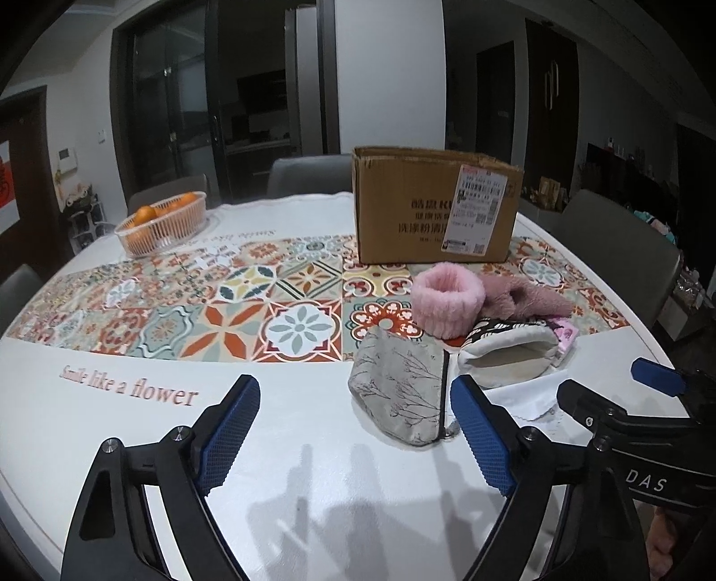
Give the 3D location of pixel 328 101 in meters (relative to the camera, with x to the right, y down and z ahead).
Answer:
(-0.141, -1.069, 1.158)

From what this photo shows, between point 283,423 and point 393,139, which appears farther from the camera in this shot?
point 393,139

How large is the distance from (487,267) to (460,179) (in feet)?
0.463

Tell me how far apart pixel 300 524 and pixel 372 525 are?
0.153 ft

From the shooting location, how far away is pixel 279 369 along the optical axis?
23.9 cm

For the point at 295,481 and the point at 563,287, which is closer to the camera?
the point at 295,481

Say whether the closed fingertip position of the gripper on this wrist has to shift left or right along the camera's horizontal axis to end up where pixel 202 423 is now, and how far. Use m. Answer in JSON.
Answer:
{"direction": "left", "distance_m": 0.050}

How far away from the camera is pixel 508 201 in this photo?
12.57 inches

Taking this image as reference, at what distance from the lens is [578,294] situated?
0.316 m

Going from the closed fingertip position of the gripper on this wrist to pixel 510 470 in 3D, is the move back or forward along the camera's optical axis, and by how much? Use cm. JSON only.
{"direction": "back", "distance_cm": 7.4}

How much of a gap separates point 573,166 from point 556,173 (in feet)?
0.886

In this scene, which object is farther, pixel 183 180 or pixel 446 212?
pixel 183 180

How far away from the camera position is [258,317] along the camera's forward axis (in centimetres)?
29.9

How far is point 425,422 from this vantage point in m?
0.180

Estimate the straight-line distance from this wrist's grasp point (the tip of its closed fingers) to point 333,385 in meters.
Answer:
0.102

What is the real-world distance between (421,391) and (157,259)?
0.544m

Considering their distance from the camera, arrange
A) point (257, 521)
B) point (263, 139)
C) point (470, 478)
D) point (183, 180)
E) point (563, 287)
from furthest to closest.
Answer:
point (263, 139) → point (183, 180) → point (563, 287) → point (470, 478) → point (257, 521)

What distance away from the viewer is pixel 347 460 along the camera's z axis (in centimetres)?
17.1

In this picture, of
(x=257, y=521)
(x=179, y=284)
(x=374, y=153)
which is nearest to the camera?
(x=257, y=521)

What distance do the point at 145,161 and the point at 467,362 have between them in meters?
2.166

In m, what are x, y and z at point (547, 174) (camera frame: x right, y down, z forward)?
(1.859, -1.251, 1.957)

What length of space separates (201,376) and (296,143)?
1686 mm

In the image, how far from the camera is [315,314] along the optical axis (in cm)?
30.2

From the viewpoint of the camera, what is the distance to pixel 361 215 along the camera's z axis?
1.099 feet

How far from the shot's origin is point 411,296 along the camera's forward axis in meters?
0.255

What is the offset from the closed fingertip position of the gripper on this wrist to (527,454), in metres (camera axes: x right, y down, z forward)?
(0.051, 0.010, -0.070)

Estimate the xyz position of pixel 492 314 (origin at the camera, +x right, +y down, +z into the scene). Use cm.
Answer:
(13.4, 1.1, 24.5)
